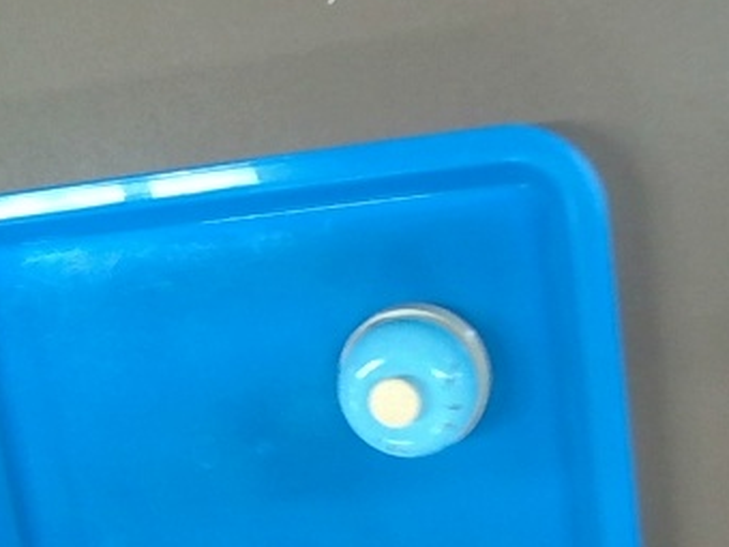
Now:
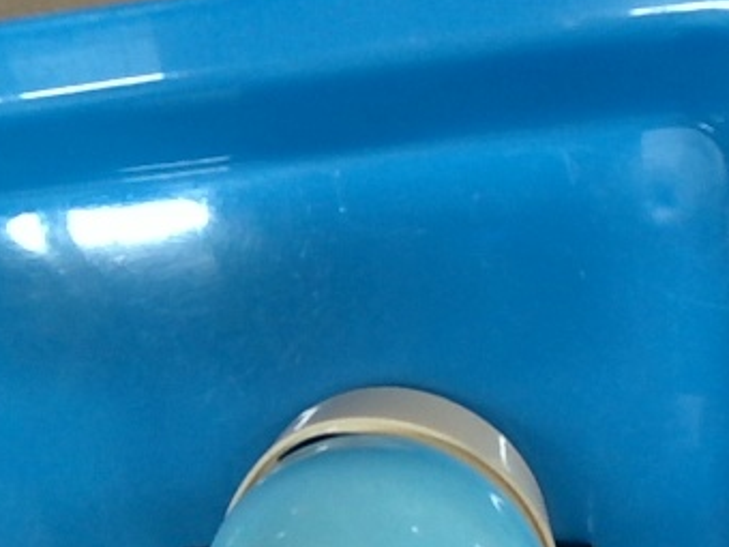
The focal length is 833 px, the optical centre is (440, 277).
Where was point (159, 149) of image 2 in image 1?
[309, 199]
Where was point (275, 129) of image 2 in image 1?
[356, 193]
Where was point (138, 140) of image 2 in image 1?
[302, 197]
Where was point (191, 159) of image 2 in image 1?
[321, 202]
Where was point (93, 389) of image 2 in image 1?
[278, 299]
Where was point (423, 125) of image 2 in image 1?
[414, 190]
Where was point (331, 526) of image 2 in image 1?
[379, 343]
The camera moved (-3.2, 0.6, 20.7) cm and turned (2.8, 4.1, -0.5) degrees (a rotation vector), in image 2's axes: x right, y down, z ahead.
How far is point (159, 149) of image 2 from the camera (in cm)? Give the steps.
Same point in image 1: (309, 199)
Lens distortion: small
Without the rotation = (309, 199) rotated by (-2.8, -4.1, 0.5) degrees = (248, 238)
Disparity in x = 248 - 159 = 89 px
Pixels from centre = 248 - 440 = -192 px
Depth = (focal length · move right - pixels from centre · move ahead) / disparity = (833 · (-3.2) - (-192) · 20.7) / 89 = (-2665.6 - (-3974.4)) / 89 = 1308.8 / 89 = 14.7 cm
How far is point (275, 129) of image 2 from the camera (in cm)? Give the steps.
Same point in image 1: (356, 193)
Lens distortion: small
Without the rotation = (356, 193) rotated by (-2.8, -4.1, 0.5) degrees = (296, 232)
Disparity in y = 232 - 129 = 103 px
Pixels from centre = 232 - 277 = -45 px
Depth = (focal length · move down - pixels from centre · move ahead) / disparity = (833 · 0.6 - (-45) · 20.7) / 103 = (499.8 - (-931.5)) / 103 = 1431.3 / 103 = 13.9 cm
